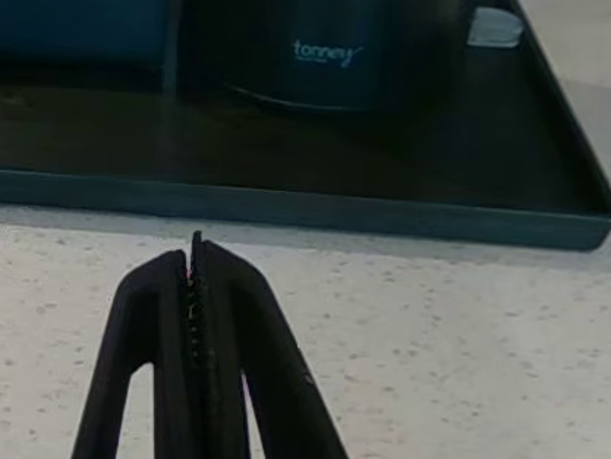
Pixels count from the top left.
1. Camera-to-pixel 471,368 range?
roughly 0.333 m
2. Camera-to-pixel 327,352 range?
roughly 0.328 m
3. Camera-to-pixel 497,109 range?
roughly 0.460 m
